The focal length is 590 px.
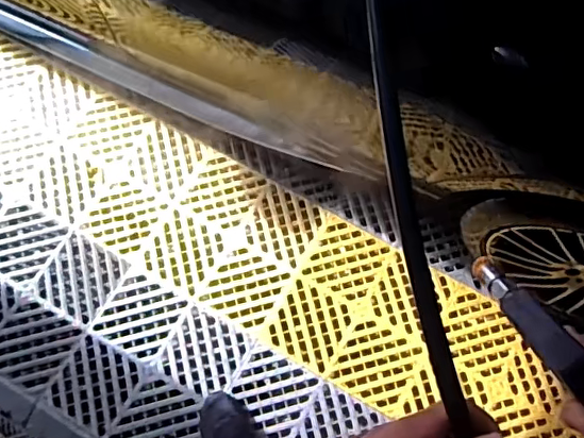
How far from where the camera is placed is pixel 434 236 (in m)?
1.668

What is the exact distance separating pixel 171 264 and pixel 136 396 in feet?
1.174

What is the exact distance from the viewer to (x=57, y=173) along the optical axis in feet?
5.854

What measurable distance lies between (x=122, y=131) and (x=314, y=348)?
0.867m

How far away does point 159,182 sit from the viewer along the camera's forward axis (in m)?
1.769

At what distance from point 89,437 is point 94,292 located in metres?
0.375

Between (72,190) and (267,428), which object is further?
(72,190)

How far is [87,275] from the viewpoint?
1705 mm

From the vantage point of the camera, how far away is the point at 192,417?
1.572m

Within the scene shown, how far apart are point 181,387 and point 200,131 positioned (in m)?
0.732

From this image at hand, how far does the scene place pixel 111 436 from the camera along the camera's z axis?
156.8 centimetres

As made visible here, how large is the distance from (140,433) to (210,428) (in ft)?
0.650

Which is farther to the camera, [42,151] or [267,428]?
[42,151]

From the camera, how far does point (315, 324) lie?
1622 mm

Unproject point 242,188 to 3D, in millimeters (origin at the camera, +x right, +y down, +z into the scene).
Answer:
(-146, -90, 1758)

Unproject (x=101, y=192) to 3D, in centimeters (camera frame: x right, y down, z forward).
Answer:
(-55.5, -7.8, 177.3)

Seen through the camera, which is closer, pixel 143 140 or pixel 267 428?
pixel 267 428

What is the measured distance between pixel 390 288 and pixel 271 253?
349 mm

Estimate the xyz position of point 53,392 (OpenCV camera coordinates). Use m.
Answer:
(-0.616, 0.450, 1.601)

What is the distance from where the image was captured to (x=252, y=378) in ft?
5.215

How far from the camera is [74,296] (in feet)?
5.543
